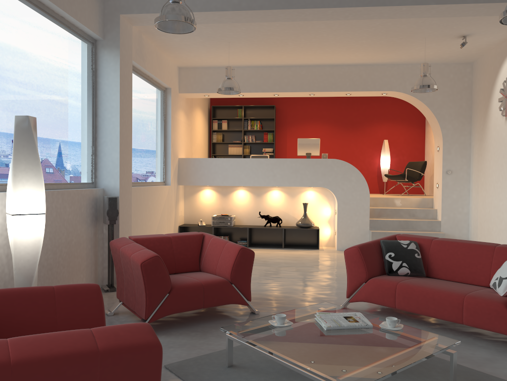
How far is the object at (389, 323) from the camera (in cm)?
308.7
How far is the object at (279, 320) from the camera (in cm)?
313.3
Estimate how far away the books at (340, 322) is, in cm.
319.0
